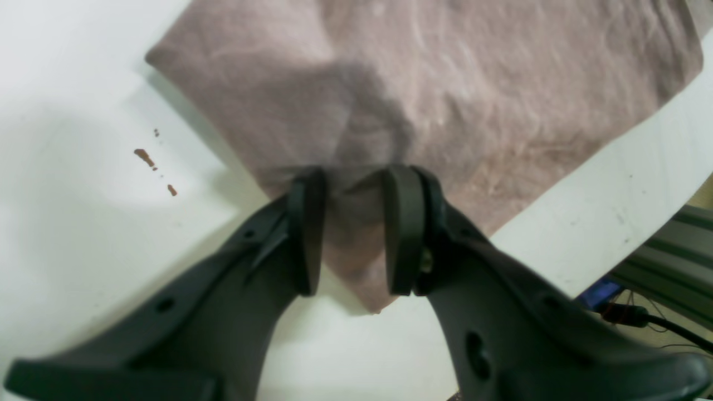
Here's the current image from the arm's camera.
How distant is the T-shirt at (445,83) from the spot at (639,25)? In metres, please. 0.108 m.
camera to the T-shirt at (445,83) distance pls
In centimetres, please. 11.9 cm.
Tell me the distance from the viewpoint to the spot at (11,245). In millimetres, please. 123 mm.
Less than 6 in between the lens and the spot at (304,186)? Yes.
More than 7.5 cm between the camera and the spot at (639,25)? Yes.
